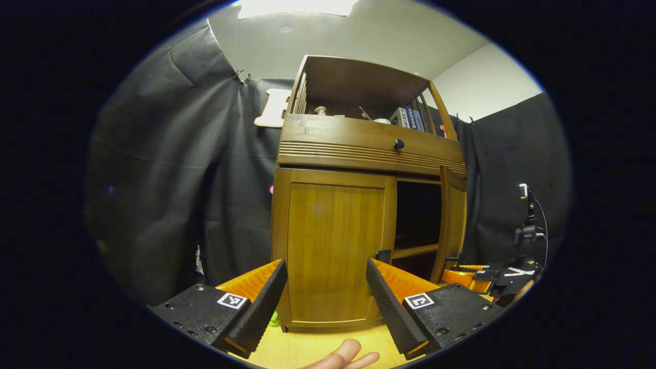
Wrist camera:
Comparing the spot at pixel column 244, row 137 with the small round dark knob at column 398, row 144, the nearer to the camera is the small round dark knob at column 398, row 144.
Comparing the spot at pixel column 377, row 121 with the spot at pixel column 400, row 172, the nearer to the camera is the spot at pixel column 400, row 172.
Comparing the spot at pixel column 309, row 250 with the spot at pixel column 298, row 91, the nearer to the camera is the spot at pixel column 309, row 250.
